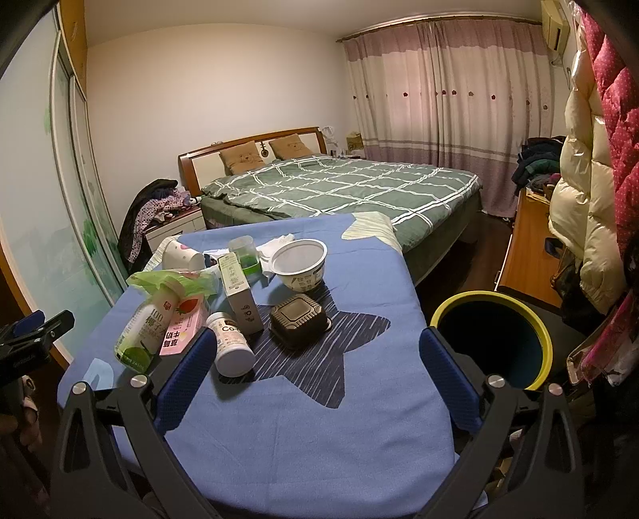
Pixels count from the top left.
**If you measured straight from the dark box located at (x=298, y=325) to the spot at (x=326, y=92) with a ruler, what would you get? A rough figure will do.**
Just about 370 cm.

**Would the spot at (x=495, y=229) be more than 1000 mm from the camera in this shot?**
yep

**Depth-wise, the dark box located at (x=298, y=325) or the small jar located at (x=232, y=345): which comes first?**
I'd say the small jar.

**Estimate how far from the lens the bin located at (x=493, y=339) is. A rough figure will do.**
That's 39 cm.

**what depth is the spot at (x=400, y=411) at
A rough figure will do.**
Maybe 20 cm.

